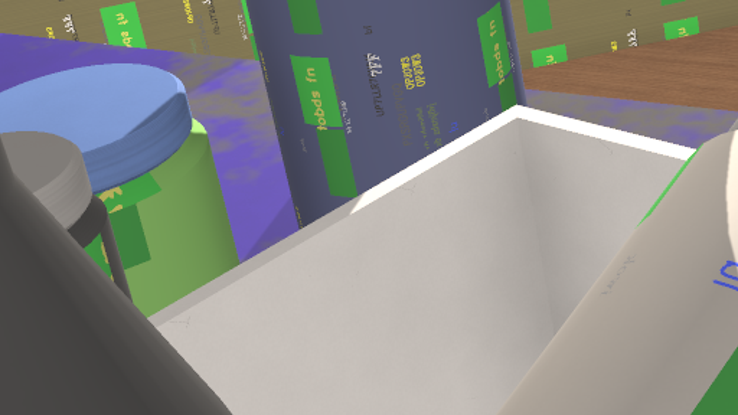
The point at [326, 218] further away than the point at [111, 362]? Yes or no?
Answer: yes
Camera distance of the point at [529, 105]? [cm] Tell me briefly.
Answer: That's 85.0 cm.
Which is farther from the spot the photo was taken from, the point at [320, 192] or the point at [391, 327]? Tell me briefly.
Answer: That would be the point at [320, 192].
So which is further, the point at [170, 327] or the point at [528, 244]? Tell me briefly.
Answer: the point at [528, 244]
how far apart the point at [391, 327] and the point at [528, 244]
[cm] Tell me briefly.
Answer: Best guess: 5.6 cm.
